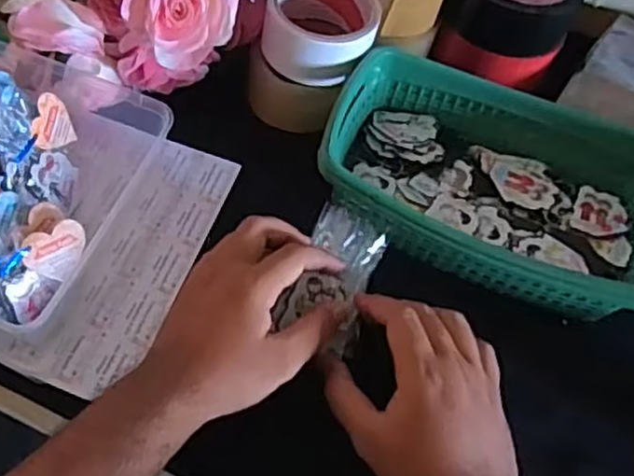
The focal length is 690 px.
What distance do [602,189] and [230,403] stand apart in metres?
0.337

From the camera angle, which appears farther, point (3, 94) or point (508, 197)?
point (508, 197)

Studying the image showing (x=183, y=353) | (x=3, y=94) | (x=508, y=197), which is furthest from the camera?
(x=508, y=197)

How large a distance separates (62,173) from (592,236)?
391 millimetres

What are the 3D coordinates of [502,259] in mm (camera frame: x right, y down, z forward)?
(122, 12, 501)

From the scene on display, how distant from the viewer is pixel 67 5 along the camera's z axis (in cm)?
48.6

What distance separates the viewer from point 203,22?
0.479 m

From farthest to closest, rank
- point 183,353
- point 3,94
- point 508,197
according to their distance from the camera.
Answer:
1. point 508,197
2. point 3,94
3. point 183,353

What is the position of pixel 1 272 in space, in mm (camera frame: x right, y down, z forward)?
(-203, 23, 424)

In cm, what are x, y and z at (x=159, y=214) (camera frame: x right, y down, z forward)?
(-12.2, -1.8, 52.0)

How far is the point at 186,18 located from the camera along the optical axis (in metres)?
0.471

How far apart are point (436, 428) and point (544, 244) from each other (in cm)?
18.2

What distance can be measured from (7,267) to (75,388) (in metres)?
0.090

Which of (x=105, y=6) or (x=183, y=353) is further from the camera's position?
(x=105, y=6)

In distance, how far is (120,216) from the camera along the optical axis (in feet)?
1.676

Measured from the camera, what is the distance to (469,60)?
63.0 centimetres

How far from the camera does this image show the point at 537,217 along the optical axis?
55.2 cm

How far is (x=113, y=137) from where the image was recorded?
1.828ft

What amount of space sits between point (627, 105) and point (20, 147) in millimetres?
486

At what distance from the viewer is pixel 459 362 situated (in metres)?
0.442

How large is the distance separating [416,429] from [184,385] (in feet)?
0.432

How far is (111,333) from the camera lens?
1.537ft
